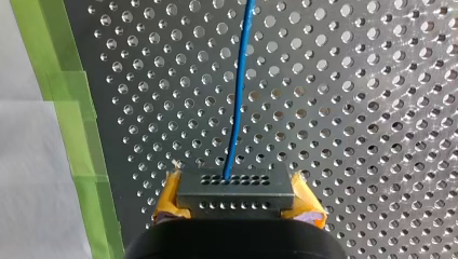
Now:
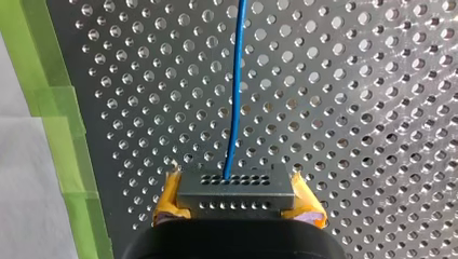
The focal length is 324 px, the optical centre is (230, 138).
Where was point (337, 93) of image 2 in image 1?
[345, 81]
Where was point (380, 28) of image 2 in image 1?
[389, 17]
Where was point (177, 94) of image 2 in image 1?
[187, 80]
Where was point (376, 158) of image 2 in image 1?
[381, 146]
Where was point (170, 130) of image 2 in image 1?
[179, 115]
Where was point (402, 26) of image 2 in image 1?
[410, 15]
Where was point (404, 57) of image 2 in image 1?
[412, 46]
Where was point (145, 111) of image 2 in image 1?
[155, 97]
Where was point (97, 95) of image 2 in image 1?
[108, 80]
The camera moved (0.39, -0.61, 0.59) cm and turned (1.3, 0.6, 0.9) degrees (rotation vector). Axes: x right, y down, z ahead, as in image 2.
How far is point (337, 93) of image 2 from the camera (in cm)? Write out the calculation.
In image 1: (345, 81)
Lens distortion: small
Corrected for the turn = (345, 81) rotated by (-1.3, -0.6, -0.9) degrees = (340, 87)
Shift in y = 87 − 93 = -6 px, too small to triangulate
Estimated depth ≈ 27.1 cm
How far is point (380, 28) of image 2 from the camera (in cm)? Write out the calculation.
In image 1: (389, 17)
Lens distortion: small
Corrected for the turn = (389, 17) rotated by (-1.3, -0.6, -0.9) degrees = (382, 23)
Shift in y = 23 − 28 = -5 px, too small to triangulate
Estimated depth ≈ 25.4 cm
